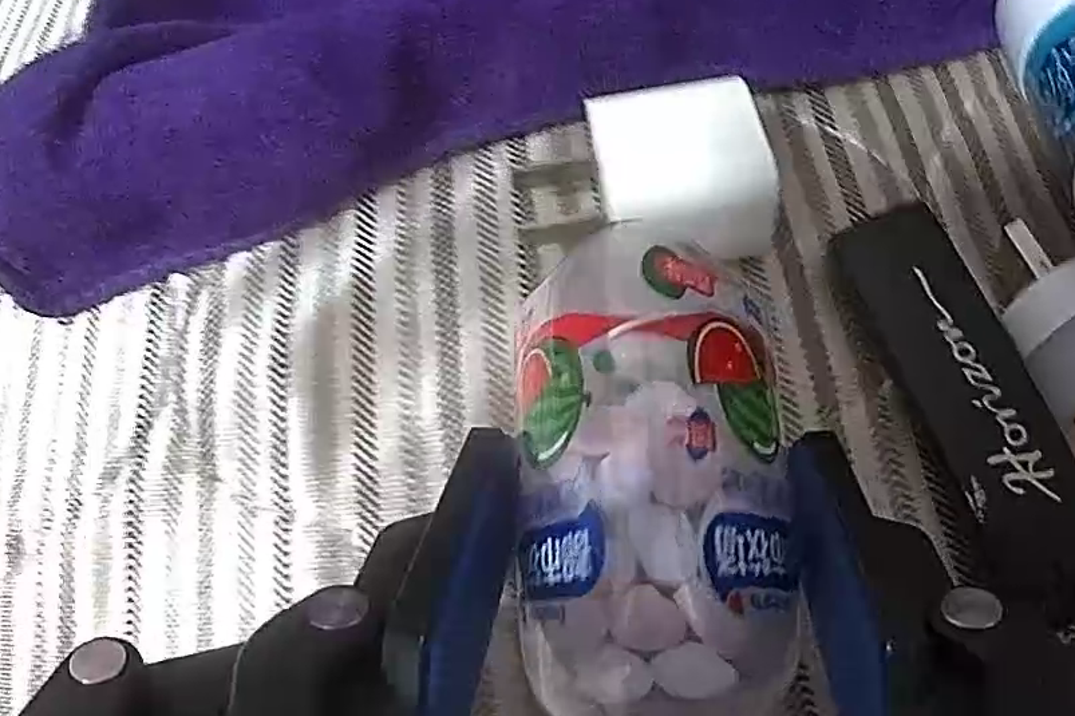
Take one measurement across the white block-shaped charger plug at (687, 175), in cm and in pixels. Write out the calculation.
Physical size ≈ 2.9 cm
Edges: (600, 190), (775, 161)
Size in pixels = √((775 - 600)² + (190 - 161)²) = 177 px
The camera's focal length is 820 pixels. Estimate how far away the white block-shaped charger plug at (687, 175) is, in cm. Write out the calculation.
Depth = focal length · physical size / size in pixels = 820 · 2.9 / 177 = 13.4 cm
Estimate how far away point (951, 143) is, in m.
0.17
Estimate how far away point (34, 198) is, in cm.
11.9
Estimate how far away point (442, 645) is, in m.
0.07
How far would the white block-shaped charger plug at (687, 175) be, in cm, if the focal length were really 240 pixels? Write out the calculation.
Depth = focal length · physical size / size in pixels = 240 · 2.9 / 177 = 3.9 cm
